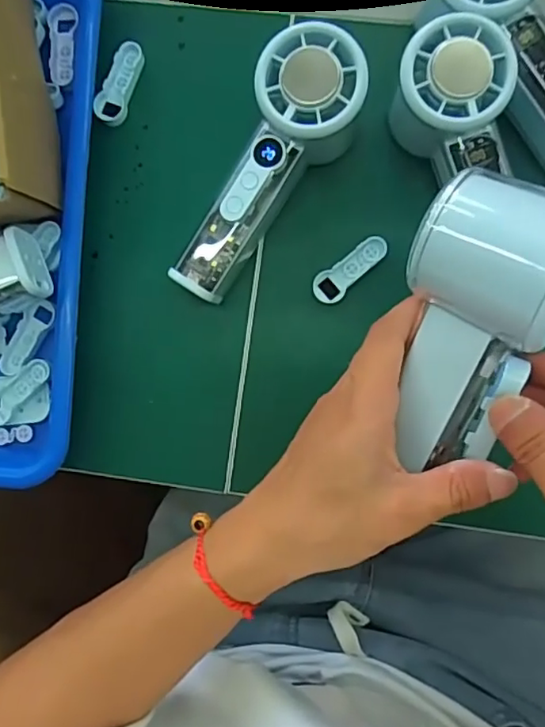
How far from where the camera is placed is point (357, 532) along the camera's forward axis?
235 mm

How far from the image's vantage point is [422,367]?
0.807ft

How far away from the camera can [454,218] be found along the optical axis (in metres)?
0.213

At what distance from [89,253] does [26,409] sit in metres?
0.103

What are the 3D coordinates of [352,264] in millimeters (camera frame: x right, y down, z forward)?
(48, -59, 339)

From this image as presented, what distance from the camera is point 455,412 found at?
0.799ft

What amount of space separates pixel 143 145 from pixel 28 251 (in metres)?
0.101

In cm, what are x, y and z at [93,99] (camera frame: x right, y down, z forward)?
(-10.9, -16.0, 34.5)

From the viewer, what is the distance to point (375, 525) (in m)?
0.233

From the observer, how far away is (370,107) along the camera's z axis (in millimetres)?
343

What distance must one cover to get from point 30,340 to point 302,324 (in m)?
0.168

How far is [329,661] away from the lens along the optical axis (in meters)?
0.380

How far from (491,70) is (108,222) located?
0.752 ft

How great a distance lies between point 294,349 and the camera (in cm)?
34.7

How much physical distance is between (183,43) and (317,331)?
198 millimetres

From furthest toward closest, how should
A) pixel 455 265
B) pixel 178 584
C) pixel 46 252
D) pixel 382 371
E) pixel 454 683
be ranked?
pixel 454 683
pixel 46 252
pixel 178 584
pixel 382 371
pixel 455 265

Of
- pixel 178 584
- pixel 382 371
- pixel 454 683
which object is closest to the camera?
pixel 382 371

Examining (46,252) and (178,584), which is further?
(46,252)

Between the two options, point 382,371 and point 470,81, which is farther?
point 470,81

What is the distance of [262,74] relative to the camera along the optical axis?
29.3cm

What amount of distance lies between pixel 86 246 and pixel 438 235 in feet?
0.744

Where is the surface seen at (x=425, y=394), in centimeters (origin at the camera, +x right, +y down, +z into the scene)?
(6.6, 1.4, 24.7)

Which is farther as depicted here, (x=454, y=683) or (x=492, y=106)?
(x=454, y=683)
